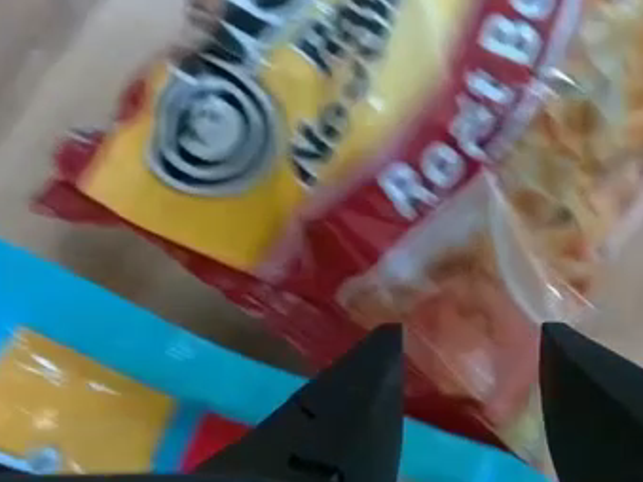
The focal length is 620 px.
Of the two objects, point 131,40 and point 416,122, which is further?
point 131,40

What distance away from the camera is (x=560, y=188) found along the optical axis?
0.10 metres

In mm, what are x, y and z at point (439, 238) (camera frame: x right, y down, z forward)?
(20, -1, 104)

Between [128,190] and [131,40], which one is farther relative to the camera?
[131,40]

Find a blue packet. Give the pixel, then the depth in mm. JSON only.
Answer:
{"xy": [88, 374], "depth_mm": 111}

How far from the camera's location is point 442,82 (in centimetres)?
10.0

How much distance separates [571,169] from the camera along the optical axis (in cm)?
10.4

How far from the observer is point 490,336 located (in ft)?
0.36

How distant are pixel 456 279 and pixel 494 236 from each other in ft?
0.03

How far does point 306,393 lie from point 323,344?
0.113ft

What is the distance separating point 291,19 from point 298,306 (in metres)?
0.05

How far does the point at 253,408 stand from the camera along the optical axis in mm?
113

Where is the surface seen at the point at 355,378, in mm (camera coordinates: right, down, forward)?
(5, 18, 81)

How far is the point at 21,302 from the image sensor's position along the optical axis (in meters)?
0.11

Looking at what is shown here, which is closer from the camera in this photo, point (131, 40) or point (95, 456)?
point (95, 456)

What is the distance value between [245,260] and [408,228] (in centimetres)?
2.8

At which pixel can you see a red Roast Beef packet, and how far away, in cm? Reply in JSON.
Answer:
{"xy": [408, 126], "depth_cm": 10.0}

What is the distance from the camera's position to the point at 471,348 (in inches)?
4.29

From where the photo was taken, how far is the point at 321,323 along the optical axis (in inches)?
4.32
